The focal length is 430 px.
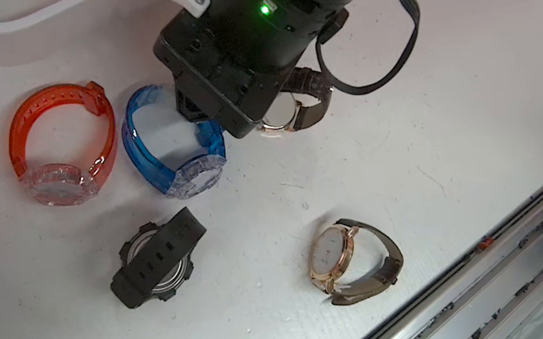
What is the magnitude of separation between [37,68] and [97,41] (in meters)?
0.045

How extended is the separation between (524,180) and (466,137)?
71 mm

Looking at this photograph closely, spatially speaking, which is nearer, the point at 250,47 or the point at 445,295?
the point at 250,47

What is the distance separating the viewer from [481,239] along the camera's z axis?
38.3cm

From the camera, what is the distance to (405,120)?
0.386 metres

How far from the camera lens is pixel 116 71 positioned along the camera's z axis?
31.6cm

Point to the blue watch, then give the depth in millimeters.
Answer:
(172,147), 315 millimeters

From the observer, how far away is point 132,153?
0.296m

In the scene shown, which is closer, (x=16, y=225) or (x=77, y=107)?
(x=16, y=225)

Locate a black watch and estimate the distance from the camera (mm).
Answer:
(155,259), 237 mm

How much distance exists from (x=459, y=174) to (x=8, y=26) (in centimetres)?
35.9

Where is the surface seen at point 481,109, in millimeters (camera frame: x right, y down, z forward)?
(201, -54, 418)

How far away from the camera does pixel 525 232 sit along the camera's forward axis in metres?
0.398

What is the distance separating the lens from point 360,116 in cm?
37.3

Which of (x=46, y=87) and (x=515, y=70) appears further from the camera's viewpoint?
(x=515, y=70)

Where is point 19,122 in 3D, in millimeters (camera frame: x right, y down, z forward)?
(-159, -28, 270)

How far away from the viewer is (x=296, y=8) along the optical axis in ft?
0.645

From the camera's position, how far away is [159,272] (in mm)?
238

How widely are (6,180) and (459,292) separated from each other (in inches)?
13.69
